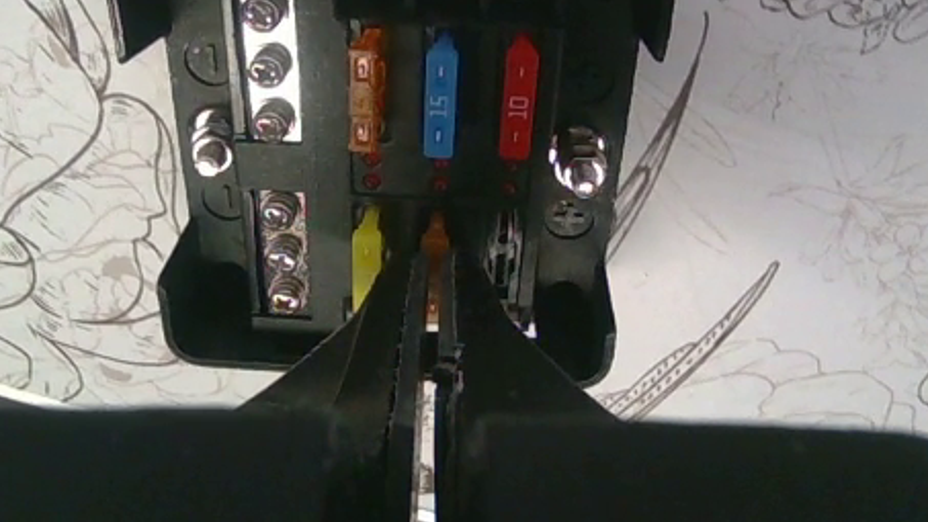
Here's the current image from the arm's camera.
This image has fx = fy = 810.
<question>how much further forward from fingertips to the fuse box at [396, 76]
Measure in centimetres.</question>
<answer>approximately 1.9 cm</answer>
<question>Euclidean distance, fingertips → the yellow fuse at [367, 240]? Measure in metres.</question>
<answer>approximately 0.010 m</answer>
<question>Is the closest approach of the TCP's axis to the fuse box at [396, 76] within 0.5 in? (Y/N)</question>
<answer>N</answer>
